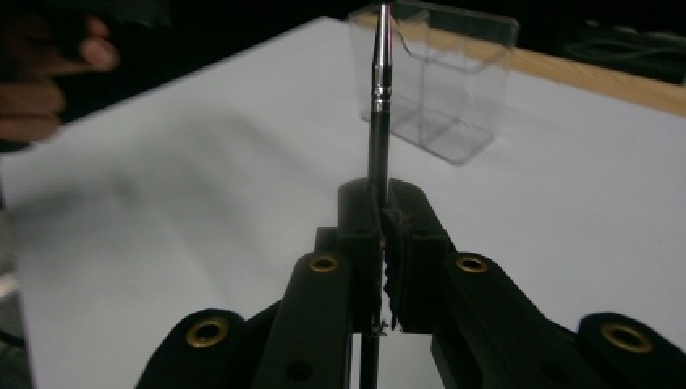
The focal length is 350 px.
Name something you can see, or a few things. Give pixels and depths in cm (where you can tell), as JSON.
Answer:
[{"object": "brush", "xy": [381, 80], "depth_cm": 8.3}, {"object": "clear box", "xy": [452, 80]}]

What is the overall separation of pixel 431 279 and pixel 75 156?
45.8 cm

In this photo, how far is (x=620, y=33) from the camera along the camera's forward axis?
5.740 feet

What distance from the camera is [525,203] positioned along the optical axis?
26.3 cm

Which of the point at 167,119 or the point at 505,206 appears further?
the point at 167,119

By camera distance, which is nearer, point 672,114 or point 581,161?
point 581,161

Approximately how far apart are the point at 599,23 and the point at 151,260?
7.619 ft

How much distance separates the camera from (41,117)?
0.211 metres

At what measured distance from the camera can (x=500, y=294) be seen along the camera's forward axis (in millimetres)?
63

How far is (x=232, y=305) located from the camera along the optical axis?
23.5 cm

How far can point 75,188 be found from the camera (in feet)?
1.159

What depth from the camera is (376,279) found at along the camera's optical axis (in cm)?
7.9

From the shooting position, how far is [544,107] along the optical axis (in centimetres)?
34.4

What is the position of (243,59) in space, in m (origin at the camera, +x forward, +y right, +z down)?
(0.526, -0.148, -0.202)

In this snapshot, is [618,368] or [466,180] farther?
[466,180]

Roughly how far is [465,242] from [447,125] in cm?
9.5

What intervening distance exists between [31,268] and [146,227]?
0.093 meters

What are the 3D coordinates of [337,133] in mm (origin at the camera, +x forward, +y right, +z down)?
(358, -5, -61)
